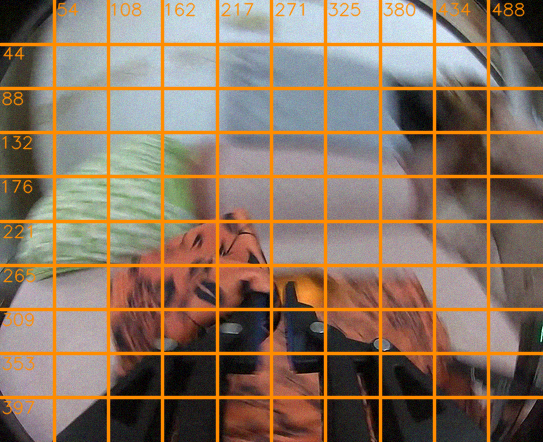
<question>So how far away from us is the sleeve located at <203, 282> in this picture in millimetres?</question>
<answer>Its depth is about 94 mm.</answer>
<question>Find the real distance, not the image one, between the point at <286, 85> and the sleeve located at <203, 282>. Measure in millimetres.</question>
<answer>About 566 mm apart.</answer>
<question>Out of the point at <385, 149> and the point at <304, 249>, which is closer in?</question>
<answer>It's the point at <304, 249>.</answer>
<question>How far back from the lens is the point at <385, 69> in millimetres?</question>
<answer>The depth is 456 mm.</answer>
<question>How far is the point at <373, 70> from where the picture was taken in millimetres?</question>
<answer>Maybe 454 mm.</answer>
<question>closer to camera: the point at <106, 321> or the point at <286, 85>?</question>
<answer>Going with the point at <106, 321>.</answer>
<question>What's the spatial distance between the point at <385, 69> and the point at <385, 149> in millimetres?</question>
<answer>Just about 298 mm.</answer>
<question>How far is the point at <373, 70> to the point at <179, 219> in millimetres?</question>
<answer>approx 714 mm</answer>
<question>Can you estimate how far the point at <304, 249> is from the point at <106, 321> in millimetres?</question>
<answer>427 mm or so.</answer>
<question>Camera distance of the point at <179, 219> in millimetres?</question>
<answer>Approximately 412 mm.</answer>
